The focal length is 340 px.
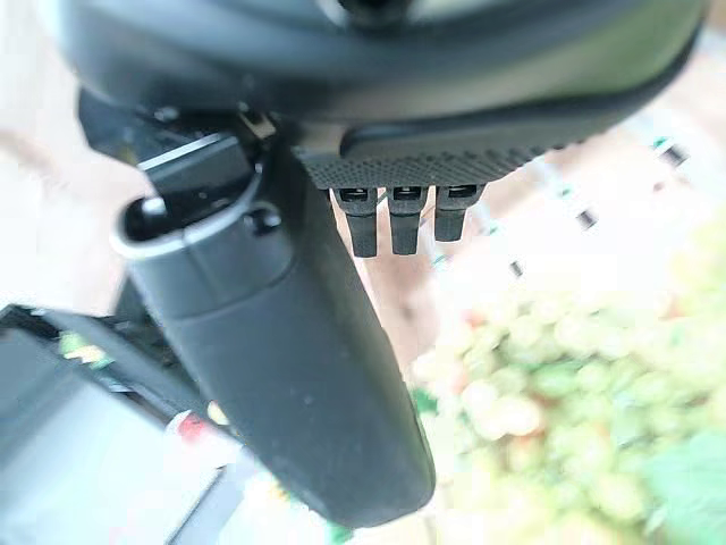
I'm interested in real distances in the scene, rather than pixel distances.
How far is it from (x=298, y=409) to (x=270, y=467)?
1.9cm

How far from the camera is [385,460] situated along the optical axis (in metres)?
0.08

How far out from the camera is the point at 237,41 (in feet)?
0.13

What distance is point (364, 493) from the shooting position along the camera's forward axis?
0.09m

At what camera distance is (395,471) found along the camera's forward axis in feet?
0.29

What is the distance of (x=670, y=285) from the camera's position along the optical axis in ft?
0.74

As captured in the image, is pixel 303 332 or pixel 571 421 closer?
pixel 303 332

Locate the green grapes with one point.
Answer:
(546,399)

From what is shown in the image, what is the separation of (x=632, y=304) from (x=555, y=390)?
85 millimetres

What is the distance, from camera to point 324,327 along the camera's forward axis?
0.202 ft

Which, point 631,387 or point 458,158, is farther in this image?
point 631,387

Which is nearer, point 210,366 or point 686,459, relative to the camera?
point 210,366

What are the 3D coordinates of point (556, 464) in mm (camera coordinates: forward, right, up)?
(210, 122, -112)

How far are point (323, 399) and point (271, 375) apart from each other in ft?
0.04

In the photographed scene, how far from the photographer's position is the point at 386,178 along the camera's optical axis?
0.272ft

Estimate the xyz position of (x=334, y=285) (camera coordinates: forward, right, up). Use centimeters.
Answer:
(6.3, -0.5, 0.0)

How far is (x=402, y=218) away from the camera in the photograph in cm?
15.6

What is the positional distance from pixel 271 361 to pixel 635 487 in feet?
0.75
